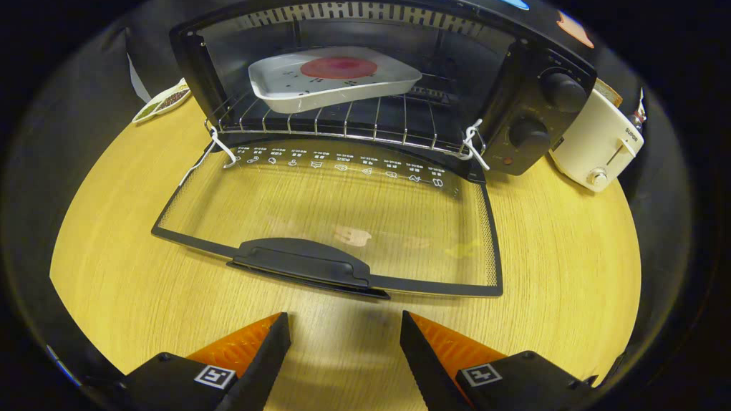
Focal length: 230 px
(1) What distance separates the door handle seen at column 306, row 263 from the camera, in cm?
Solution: about 13.4 cm
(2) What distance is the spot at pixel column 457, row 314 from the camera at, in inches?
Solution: about 5.4 in
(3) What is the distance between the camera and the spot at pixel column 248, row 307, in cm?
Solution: about 13.0 cm
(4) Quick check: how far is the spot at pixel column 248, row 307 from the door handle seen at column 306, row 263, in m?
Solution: about 0.060 m
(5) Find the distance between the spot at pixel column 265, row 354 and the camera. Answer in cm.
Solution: about 7.8 cm
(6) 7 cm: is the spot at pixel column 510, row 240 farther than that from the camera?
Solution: yes
